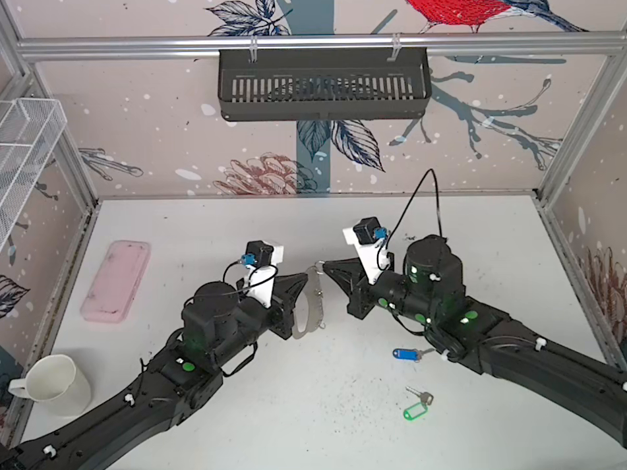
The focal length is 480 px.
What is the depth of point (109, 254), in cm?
111.3
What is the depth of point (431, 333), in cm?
63.7
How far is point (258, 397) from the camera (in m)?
0.906
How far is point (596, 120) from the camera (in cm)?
107.6
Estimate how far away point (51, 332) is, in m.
1.060
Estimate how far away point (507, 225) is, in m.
1.185
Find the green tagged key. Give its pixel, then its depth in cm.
(415, 411), 88.3 cm
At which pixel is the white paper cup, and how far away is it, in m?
(53, 375), 0.828 m
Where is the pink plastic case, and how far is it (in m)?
(110, 298), 1.030 m
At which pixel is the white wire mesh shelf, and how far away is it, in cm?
(3, 165), 87.9 cm
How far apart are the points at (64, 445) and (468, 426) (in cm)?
69.0
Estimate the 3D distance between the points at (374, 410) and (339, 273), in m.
0.289
